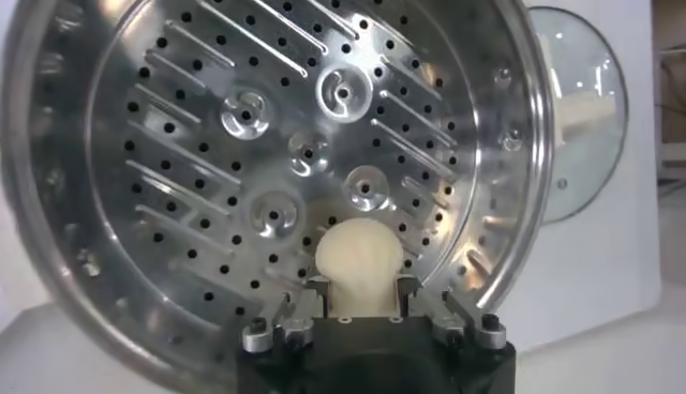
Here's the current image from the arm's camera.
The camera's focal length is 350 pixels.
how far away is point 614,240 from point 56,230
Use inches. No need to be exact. 26 inches
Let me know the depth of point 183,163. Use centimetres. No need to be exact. 24 centimetres
